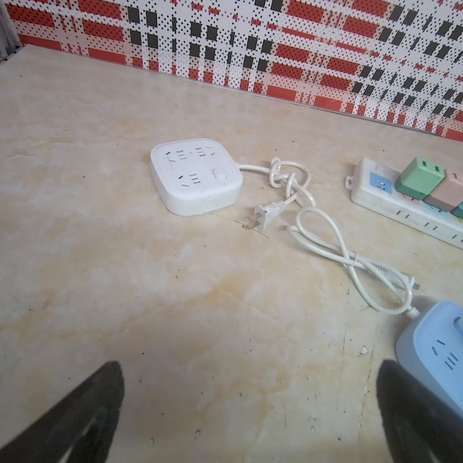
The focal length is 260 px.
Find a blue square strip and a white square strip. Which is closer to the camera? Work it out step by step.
Blue square strip: pixel (454, 381), depth ~ 22.6 cm
White square strip: pixel (194, 180), depth ~ 30.0 cm
Comparison: 22.6 < 30.0
Closer: blue square strip
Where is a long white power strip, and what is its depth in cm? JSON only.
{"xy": [435, 228], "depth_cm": 37.2}
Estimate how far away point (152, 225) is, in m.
0.287
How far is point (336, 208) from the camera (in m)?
0.373
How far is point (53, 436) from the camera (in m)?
0.065
